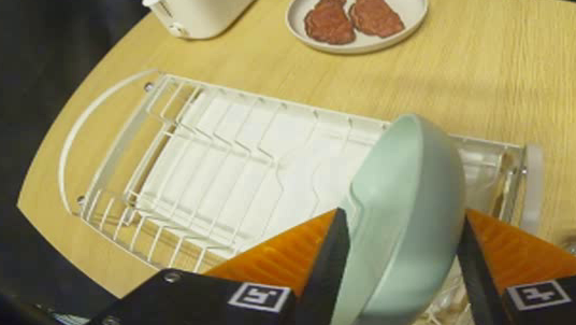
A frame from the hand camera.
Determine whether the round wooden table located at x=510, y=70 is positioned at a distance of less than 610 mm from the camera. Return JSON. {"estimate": true}
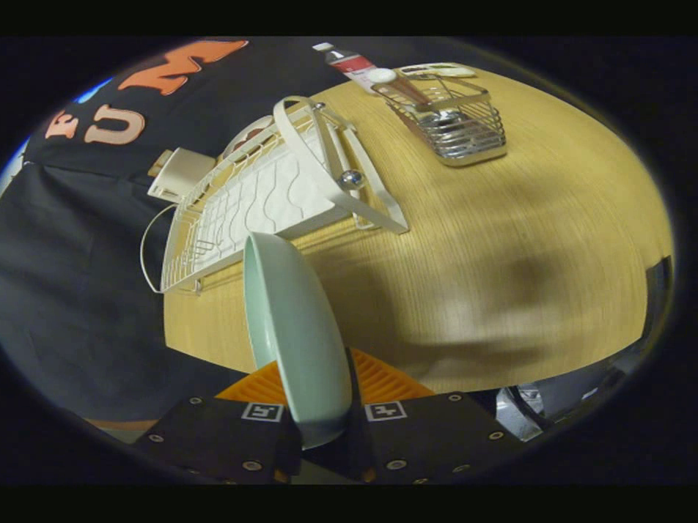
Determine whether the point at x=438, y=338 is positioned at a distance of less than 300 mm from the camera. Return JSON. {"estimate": true}
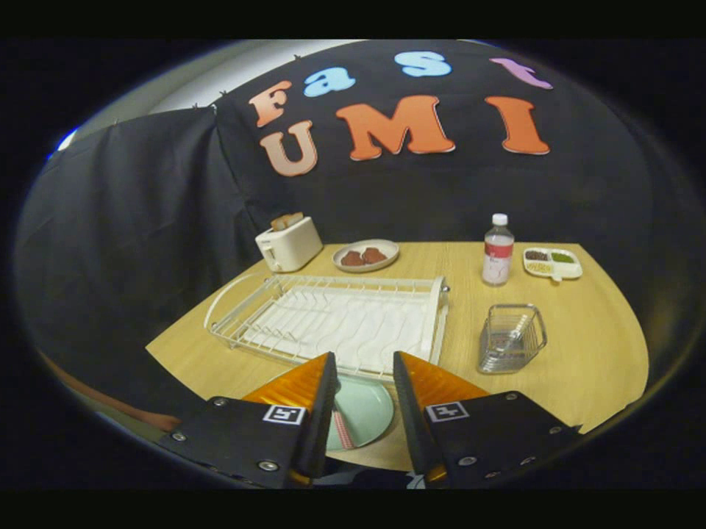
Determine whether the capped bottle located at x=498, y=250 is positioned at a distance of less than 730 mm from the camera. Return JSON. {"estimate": true}
